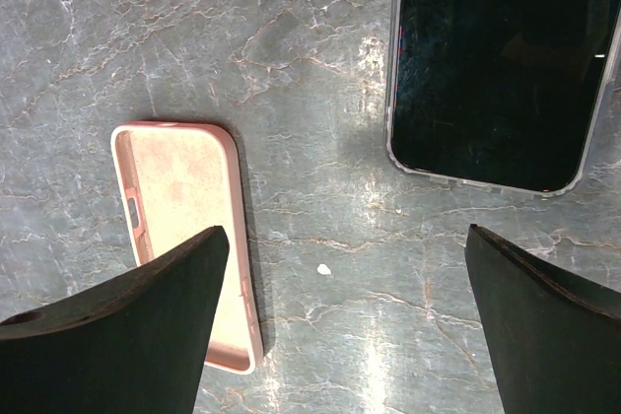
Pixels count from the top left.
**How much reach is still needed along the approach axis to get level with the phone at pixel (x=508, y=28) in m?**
0.049m.

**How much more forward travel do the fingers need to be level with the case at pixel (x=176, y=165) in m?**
0.074m.

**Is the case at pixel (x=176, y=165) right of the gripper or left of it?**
Left.

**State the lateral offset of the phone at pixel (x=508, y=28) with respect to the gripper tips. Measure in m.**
Right: 0.055m.

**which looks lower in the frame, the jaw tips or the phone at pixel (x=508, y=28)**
The jaw tips.

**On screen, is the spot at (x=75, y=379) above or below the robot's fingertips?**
Below.

